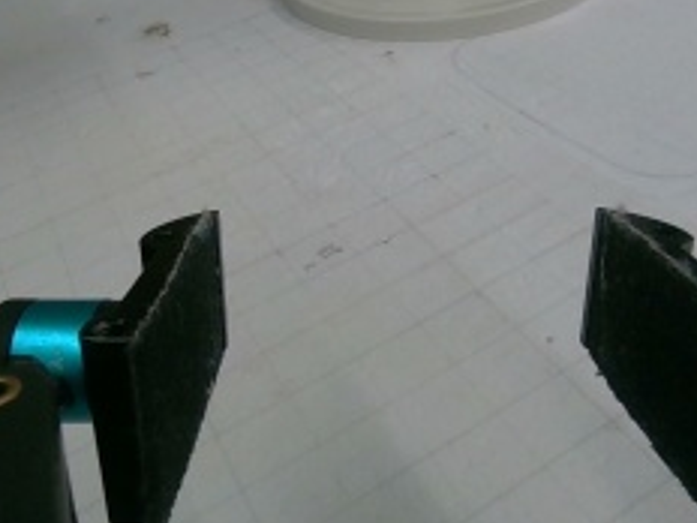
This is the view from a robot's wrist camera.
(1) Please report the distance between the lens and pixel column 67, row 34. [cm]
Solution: The camera is 41.1cm from pixel column 67, row 34.
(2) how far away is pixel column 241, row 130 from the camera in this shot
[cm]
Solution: It's roughly 30.2cm from the lens.
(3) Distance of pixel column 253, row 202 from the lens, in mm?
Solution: Depth: 264mm.
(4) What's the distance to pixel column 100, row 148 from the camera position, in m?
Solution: Approximately 0.309m.
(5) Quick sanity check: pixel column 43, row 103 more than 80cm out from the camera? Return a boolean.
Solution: False
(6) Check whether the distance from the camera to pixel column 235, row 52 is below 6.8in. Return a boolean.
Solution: False
